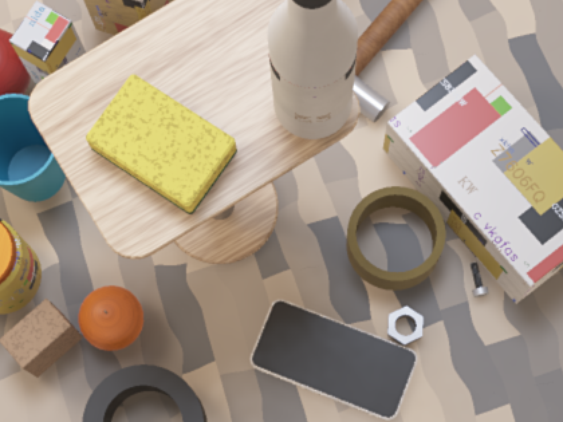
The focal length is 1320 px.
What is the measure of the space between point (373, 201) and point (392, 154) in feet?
0.22

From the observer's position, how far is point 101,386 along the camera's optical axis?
1231 millimetres

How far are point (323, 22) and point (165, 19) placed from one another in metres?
0.24

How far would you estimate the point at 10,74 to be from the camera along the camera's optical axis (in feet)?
4.24

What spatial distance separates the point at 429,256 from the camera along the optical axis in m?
1.25

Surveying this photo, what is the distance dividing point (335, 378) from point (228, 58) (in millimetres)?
382

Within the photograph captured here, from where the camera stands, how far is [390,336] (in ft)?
4.18

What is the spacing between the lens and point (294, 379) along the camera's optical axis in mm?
1268

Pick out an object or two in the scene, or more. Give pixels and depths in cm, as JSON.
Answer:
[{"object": "sponge", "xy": [161, 144], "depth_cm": 98.0}, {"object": "bottle", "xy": [313, 50], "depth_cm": 85.1}]

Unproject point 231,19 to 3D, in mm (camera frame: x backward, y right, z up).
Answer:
(-1033, -39, 150)

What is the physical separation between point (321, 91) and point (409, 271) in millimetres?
385

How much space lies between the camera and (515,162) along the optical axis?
1.23 metres

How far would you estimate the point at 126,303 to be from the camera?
1246mm

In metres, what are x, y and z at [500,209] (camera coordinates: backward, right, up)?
(-1.222, 0.200, 0.001)

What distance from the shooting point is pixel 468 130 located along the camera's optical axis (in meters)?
1.24
